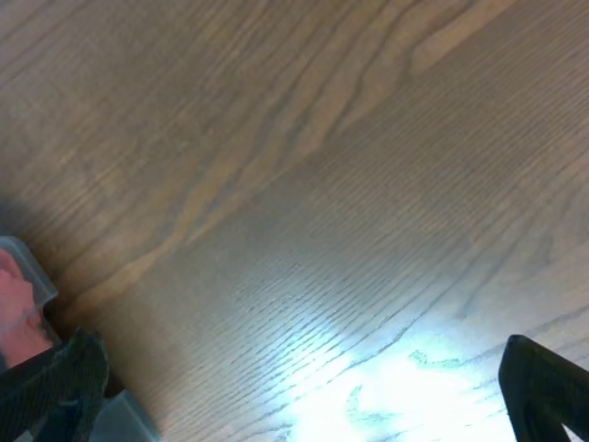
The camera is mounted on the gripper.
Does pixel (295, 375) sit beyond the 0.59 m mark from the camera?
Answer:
nope
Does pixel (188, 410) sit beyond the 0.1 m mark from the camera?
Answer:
yep
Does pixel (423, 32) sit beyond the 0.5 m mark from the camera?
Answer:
nope
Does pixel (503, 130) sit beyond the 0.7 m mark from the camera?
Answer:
nope
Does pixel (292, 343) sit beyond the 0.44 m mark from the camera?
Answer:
nope
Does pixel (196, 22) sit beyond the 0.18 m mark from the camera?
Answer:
yep
